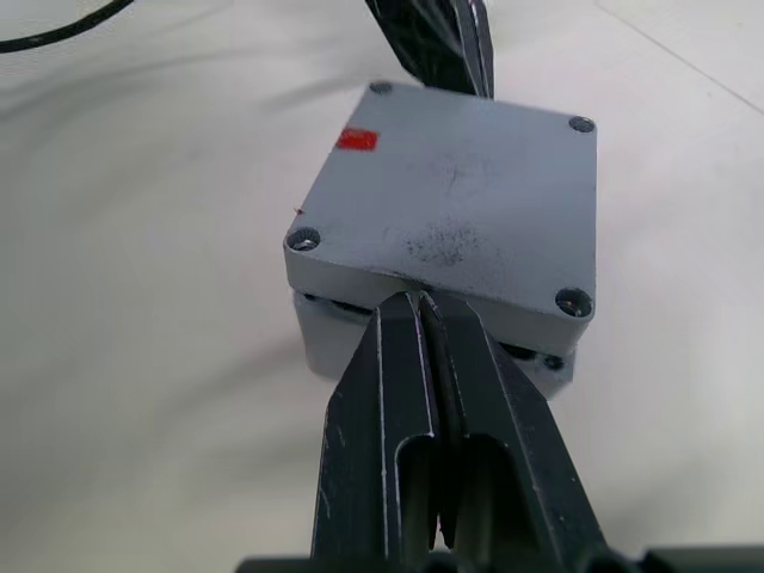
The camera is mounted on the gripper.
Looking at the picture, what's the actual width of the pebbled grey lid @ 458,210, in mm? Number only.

67

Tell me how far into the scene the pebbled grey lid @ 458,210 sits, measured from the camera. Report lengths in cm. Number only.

10.8

